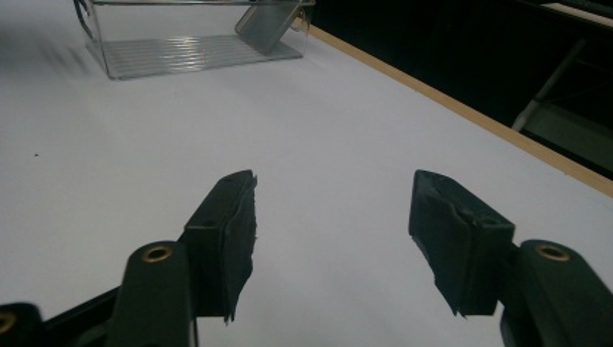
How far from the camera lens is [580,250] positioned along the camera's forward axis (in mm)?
251

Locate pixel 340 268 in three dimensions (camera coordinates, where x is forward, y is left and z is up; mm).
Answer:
(195, -22, -58)

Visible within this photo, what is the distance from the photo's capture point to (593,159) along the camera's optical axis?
1.311m

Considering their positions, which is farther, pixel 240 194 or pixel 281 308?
pixel 281 308

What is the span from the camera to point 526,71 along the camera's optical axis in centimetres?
144.5

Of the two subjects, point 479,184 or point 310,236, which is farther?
point 479,184

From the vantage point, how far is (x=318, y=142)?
29.5 cm

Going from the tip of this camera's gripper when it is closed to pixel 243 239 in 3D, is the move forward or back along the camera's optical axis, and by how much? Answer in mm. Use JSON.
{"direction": "back", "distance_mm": 30}

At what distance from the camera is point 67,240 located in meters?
0.174

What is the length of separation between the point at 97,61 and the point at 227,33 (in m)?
0.140

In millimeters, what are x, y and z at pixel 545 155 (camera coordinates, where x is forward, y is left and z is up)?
(406, -314, 25)

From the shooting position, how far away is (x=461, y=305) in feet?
0.242

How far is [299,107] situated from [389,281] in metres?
0.206

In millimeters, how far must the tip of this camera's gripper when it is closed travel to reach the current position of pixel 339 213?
120

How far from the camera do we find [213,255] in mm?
69

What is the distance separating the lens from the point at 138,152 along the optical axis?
0.780 feet

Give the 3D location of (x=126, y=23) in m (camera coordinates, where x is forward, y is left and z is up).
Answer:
(0.286, 0.164, 0.139)

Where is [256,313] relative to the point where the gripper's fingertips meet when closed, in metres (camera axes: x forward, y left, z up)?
(0.051, 0.034, -0.064)

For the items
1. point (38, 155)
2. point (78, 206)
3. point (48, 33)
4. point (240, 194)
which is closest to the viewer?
point (240, 194)

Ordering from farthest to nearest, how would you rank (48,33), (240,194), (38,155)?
1. (48,33)
2. (38,155)
3. (240,194)

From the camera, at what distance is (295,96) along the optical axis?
1.166 feet

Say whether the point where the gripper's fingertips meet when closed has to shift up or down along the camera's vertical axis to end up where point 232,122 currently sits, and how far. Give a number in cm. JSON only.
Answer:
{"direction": "up", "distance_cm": 5.7}

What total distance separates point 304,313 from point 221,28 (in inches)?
12.25

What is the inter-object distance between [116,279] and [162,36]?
25.3cm

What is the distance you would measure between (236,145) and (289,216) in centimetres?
8.6

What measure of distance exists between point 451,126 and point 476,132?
3.1 centimetres

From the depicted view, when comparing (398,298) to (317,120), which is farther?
(317,120)
